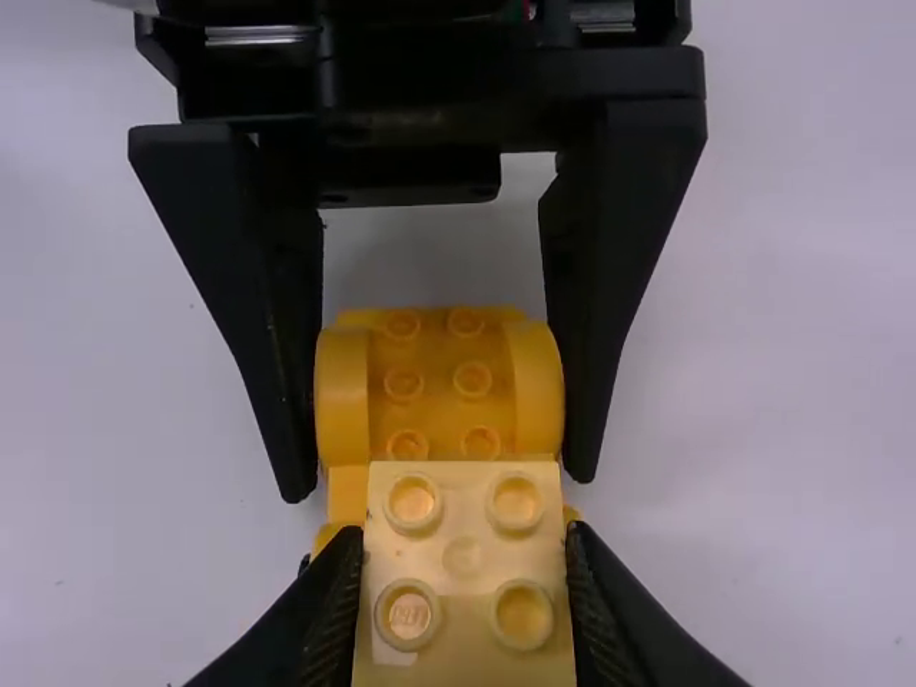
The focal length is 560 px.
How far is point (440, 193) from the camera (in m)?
0.15
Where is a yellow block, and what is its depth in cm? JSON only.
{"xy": [463, 601], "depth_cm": 8.4}
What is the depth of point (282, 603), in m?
0.07
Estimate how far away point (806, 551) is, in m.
0.14
